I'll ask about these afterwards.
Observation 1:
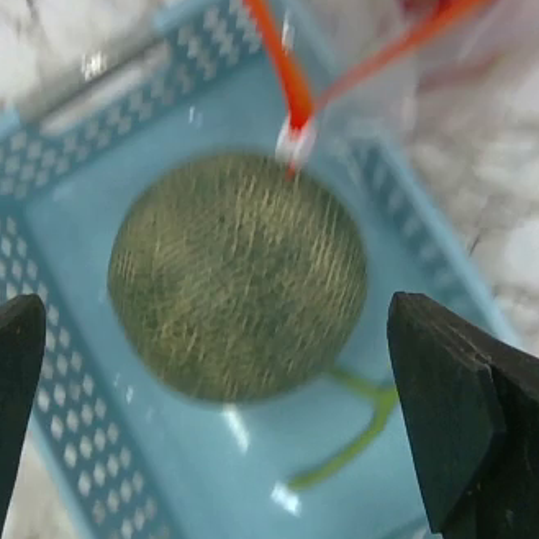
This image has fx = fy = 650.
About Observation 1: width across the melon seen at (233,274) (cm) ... 11
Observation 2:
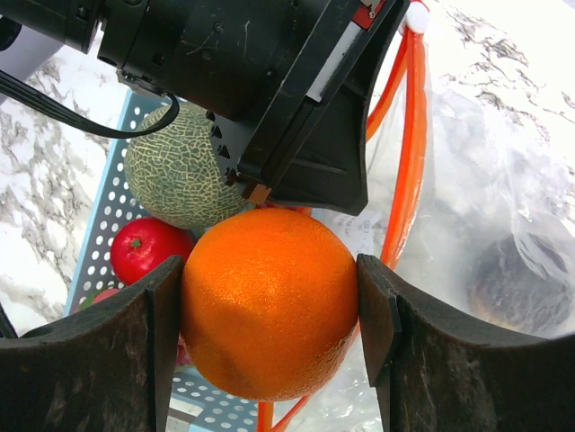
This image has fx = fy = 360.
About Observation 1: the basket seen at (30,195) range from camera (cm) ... 39
